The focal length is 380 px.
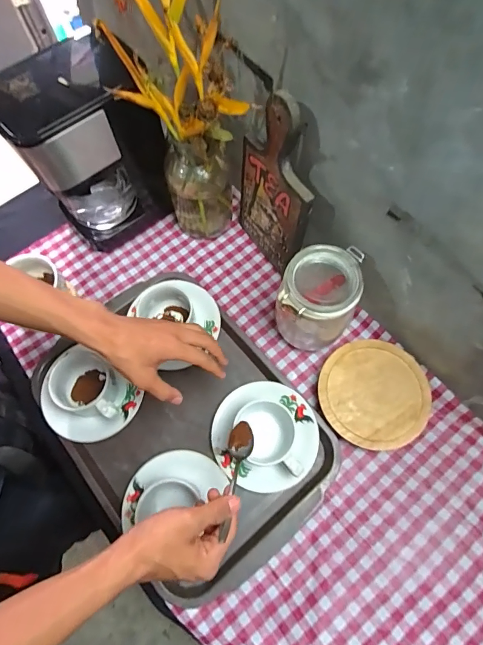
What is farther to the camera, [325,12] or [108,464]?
[108,464]

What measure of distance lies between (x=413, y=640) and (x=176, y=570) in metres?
0.304

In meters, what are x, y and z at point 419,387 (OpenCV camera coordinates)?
(0.252, 0.091, 0.541)

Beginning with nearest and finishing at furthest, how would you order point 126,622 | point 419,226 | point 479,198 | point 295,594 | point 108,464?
point 479,198 < point 419,226 < point 295,594 < point 108,464 < point 126,622

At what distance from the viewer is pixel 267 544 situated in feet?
1.622

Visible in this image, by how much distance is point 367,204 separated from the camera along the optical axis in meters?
0.450

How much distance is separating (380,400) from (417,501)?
0.438 feet

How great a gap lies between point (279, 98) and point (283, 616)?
596 millimetres

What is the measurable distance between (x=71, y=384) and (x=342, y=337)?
16.41 inches

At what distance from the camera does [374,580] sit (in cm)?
45.6

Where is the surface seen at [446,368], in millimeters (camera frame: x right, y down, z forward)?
(275, 61, 511)

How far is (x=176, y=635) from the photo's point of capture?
99.9 centimetres

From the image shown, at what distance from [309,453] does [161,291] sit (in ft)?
1.058

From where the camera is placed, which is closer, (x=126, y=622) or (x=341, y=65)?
(x=341, y=65)

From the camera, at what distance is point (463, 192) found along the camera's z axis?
1.112ft

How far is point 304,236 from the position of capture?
54.0 cm

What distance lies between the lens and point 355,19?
1.044ft

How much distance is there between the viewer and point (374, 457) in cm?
53.9

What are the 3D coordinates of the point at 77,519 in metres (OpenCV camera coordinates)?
(-0.277, 0.331, 0.644)

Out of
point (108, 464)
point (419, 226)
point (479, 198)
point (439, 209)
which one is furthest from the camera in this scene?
point (108, 464)

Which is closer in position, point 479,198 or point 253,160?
point 479,198

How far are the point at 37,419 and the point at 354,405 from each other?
0.464 metres

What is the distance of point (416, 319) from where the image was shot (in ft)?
1.673
